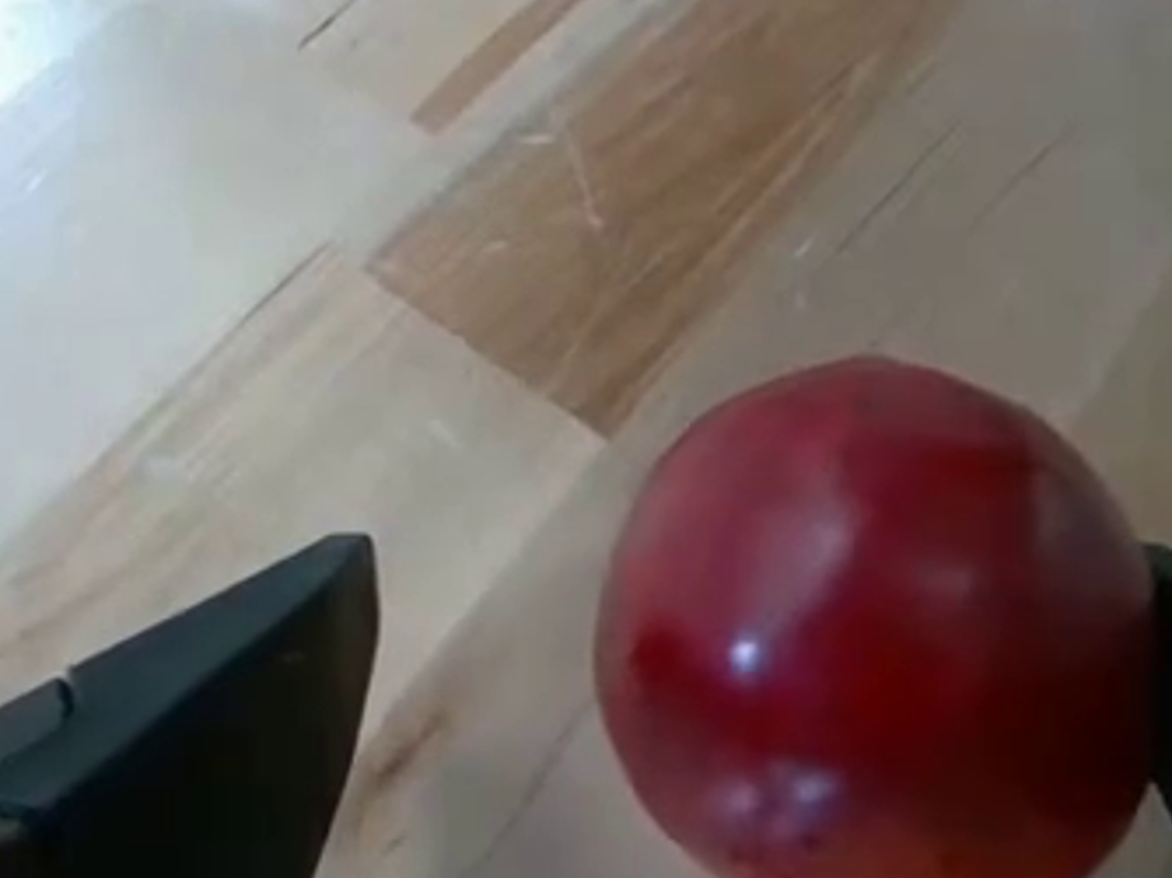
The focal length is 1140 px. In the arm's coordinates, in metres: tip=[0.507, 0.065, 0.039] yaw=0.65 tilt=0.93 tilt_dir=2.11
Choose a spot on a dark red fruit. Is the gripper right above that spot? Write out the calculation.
Dark red fruit: at (876, 645)
Where the gripper would land: (745, 613)
Offset right in the image ≈ 0.005 m
Offset up in the image ≈ -0.012 m
Image right, in the arm's axes = (cos(yaw), sin(yaw)) = (cos(0.65), sin(0.65)) = (0.796, 0.605)
Image up, in the arm's axes = (-sin(yaw), cos(yaw)) = (-0.605, 0.796)
Move = offset right * image right + offset up * image up = 0.005 * (0.796, 0.605) + (-0.012) * (-0.605, 0.796) = (0.011, -0.007) m
New position = tip + move = (0.507, 0.065) + (0.011, -0.007) = (0.518, 0.058) m
Length of the move = sqrt(0.011^2 + (-0.007)^2) = 0.013 m
Lined up (within 0.02 m)? 0.013 < 0.02, so yes
